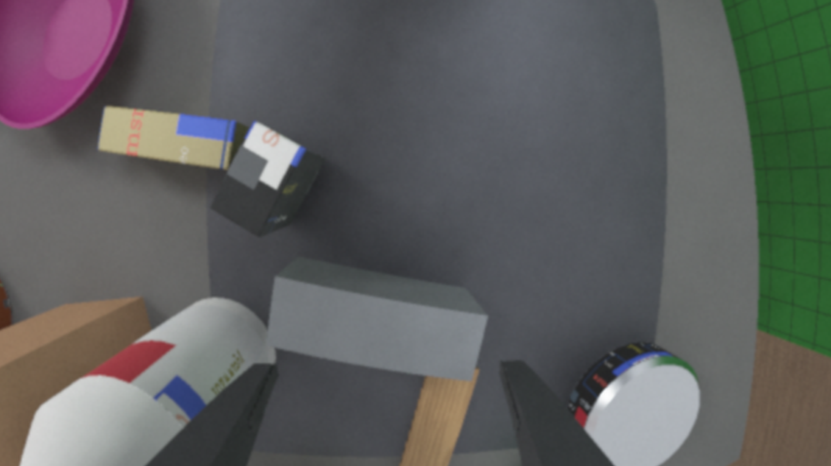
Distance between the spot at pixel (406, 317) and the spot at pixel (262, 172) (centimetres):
8.2
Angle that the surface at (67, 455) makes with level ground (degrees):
64
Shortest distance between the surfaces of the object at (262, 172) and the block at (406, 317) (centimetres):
1.7
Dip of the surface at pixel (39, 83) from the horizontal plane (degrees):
32
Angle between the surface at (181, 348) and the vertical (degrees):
0
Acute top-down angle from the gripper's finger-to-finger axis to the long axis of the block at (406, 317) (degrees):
13
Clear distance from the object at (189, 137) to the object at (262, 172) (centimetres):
0.9
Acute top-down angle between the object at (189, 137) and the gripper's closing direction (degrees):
10
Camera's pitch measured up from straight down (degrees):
7
